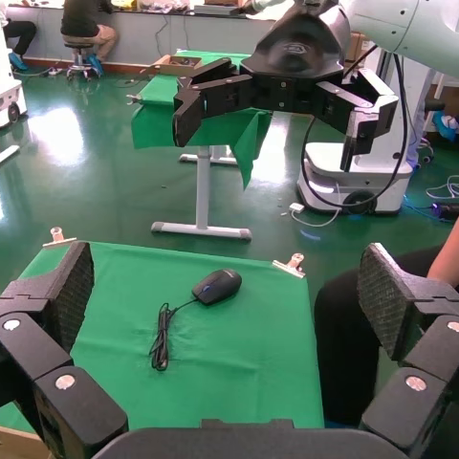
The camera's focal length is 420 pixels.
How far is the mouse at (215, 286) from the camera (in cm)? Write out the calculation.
Actual span ≈ 10.3 cm
Endpoints: (196, 297), (239, 275)
Span in the image = √((239 − 196)² + (297 − 275)²) = 48 px
Distance from the camera = focal length × actual span ÷ span in the image = 420 × 10.3 ÷ 48 = 90.1 cm
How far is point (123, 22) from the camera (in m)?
4.837
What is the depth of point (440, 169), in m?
3.141
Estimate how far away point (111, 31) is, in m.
4.824
